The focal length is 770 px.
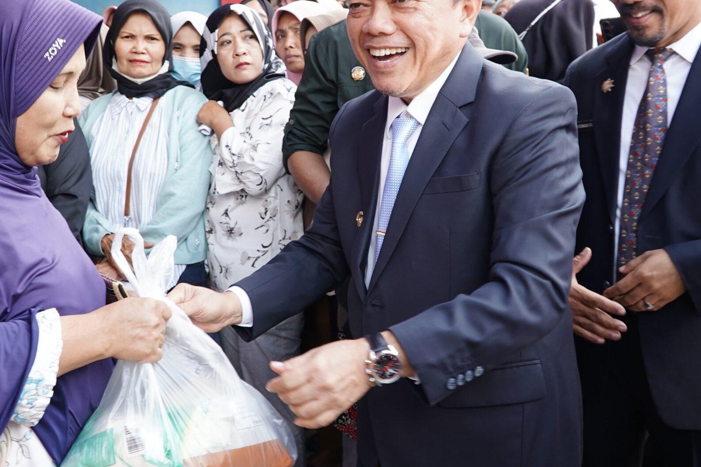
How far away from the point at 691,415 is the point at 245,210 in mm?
2043

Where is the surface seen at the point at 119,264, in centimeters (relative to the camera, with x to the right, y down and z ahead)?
(-63, 9, 207)

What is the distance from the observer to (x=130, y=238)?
86.8 inches

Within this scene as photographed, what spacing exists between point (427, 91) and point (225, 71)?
2.20m

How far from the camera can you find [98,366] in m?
2.04

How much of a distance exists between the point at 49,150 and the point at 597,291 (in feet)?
5.95

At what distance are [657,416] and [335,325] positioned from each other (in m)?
1.68

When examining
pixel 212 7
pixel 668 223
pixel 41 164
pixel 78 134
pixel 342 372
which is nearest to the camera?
pixel 342 372

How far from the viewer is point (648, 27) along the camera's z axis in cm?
257

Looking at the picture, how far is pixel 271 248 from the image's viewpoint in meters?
3.66

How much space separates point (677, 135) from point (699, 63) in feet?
0.81

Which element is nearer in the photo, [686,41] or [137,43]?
[686,41]

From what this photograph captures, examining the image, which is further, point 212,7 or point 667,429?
point 212,7

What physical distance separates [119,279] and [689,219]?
175cm

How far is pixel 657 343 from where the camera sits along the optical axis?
2520 millimetres

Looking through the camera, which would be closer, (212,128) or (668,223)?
(668,223)

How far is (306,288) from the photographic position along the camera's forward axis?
235cm

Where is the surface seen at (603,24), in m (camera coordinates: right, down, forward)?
(1.22, -1.01, 3.79)

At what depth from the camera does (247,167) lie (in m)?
3.56

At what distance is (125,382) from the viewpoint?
76.7 inches

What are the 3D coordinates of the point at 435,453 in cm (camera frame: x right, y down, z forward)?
(21, 55, 201)

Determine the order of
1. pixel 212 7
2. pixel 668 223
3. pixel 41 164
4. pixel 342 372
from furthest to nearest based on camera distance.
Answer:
pixel 212 7 > pixel 668 223 > pixel 41 164 > pixel 342 372

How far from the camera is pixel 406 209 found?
1.98 m
